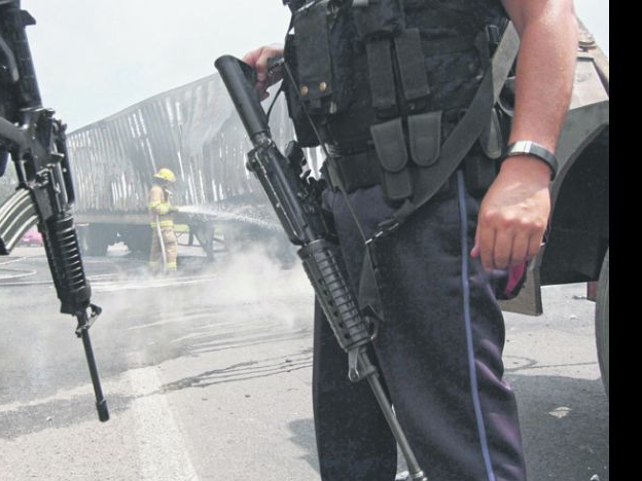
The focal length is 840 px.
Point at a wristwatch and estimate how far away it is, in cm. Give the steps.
Position in the image: (534, 152)
Edge pixels: (508, 144), (559, 167)
Size in the image = √((559 - 508)² + (167 - 144)²) = 56 px
Physical size ≈ 6.7 cm
Depth = focal length · physical size / size in the image = 840 · 6.7 / 56 = 100.5 cm
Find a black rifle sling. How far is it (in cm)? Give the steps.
Position in the image: (442, 164)
Edge pixels: (358, 300), (516, 33)
Size in the image = √((516 - 358)² + (300 - 33)²) = 310 px
Physical size ≈ 39.7 cm
Depth = focal length · physical size / size in the image = 840 · 39.7 / 310 = 107.6 cm
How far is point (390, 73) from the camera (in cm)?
108.6
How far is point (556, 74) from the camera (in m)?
1.022
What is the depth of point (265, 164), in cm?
128.2
